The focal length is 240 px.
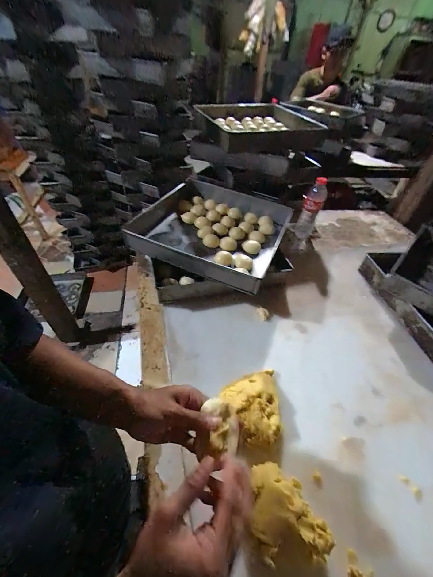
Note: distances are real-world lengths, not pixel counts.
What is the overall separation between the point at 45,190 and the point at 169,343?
1.727 metres

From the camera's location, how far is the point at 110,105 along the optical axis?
3.804 feet

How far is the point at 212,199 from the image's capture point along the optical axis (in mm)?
932

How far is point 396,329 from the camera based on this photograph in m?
0.689

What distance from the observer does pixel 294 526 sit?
0.359m

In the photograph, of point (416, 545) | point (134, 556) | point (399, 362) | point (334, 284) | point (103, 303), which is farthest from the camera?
point (103, 303)

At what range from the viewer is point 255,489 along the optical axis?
392 millimetres

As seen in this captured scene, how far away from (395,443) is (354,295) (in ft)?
1.358

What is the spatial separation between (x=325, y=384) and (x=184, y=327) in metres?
0.374

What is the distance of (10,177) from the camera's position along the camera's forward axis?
6.185 ft

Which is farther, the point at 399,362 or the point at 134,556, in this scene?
the point at 399,362

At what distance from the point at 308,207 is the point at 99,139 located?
126.0 cm

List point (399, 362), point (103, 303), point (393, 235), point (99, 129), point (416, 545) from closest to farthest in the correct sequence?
point (416, 545) < point (399, 362) < point (393, 235) < point (99, 129) < point (103, 303)

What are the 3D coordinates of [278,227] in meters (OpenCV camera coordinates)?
(0.223, -0.217, 0.871)

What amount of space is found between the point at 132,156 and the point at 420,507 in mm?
1671

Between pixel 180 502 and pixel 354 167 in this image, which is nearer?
pixel 180 502

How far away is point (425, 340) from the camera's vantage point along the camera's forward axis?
2.112ft

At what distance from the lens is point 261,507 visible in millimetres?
375

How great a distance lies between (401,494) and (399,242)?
1.020 meters

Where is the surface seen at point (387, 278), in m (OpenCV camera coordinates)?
(0.548, -0.033, 0.779)

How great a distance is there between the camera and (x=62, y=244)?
7.924 ft

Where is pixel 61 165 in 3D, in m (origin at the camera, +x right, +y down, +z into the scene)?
(-1.014, -0.803, 1.591)

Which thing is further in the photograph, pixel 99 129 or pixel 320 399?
pixel 99 129
